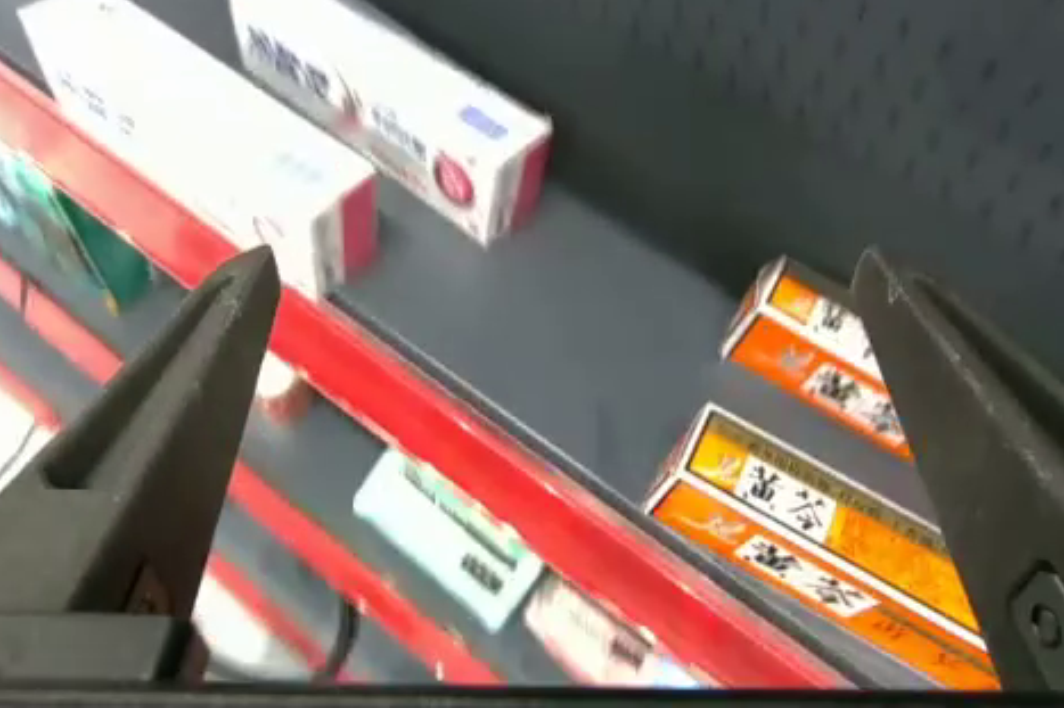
> left or right: which way must the orange toothpaste boxes at 812,508 shift to be centred horizontally in the frame?
Left
> To bring the orange toothpaste boxes at 812,508 to the white toothpaste boxes at 272,105, should the robot move it toward the left or the right side of the image?
Left
> The orange toothpaste boxes at 812,508 is the goal: which vertical direction on screen gets the white toothpaste boxes at 272,105 there?
Down
